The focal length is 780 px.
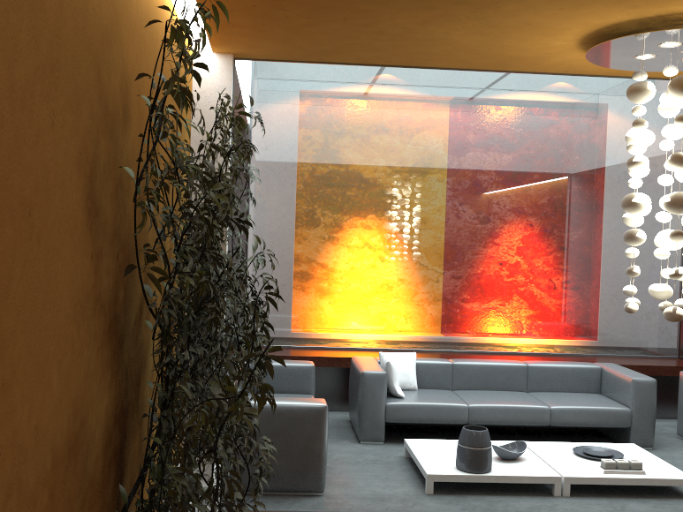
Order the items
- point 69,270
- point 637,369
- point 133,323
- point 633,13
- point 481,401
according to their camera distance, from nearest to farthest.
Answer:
point 69,270
point 133,323
point 633,13
point 481,401
point 637,369

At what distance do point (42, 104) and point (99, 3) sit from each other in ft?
2.21

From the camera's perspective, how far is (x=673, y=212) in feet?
13.4

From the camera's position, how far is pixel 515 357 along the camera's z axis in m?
8.73

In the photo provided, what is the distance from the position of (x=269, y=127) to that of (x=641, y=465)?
5055 mm

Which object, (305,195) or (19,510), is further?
(305,195)

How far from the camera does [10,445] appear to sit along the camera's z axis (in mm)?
1641

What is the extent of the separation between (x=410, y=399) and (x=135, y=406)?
4.31 m

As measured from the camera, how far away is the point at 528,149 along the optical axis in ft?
29.3

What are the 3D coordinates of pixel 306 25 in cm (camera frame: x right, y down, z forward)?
(-19, -126, 427)

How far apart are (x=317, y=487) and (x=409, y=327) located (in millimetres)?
3520

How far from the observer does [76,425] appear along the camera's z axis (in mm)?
2217

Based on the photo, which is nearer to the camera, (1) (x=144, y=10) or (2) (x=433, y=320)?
(1) (x=144, y=10)

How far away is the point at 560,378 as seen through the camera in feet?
25.9

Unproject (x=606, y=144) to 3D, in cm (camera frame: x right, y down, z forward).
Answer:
(300, -127, 900)

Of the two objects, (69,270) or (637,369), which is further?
(637,369)

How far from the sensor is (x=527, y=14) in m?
3.97

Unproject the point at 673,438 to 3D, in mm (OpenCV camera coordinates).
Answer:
(3254, 1789, 7793)

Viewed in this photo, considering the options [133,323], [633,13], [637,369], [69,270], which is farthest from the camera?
[637,369]

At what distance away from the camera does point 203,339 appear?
3006mm

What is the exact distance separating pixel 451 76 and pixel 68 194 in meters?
7.29

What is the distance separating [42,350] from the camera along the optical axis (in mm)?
1859

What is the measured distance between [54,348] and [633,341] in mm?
8235
